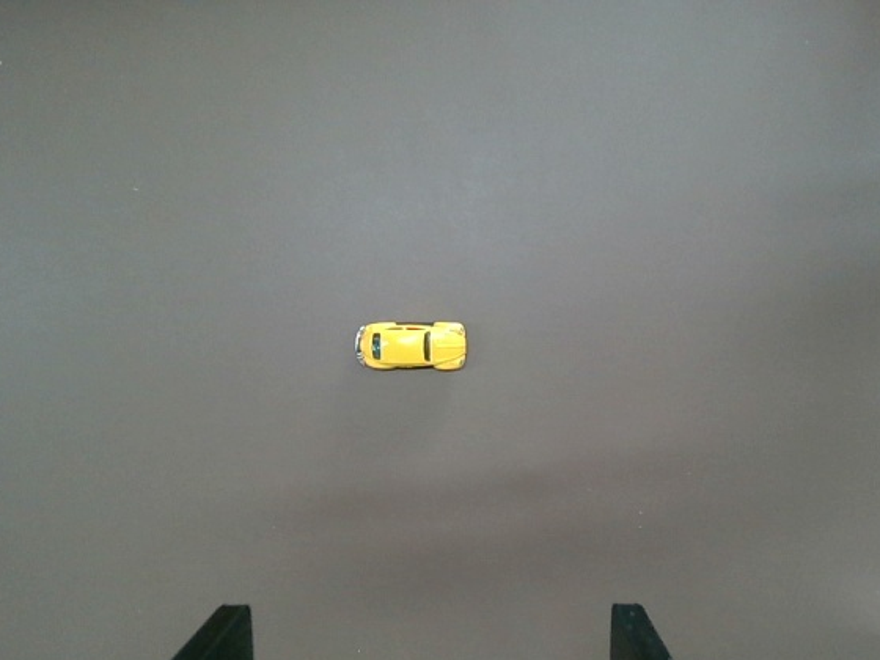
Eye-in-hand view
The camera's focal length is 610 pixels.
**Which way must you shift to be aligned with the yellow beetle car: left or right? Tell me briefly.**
My answer: left.

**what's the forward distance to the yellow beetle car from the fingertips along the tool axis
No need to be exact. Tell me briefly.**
17 inches in the pointing direction.

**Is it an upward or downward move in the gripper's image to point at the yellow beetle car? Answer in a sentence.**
Move the hand up.

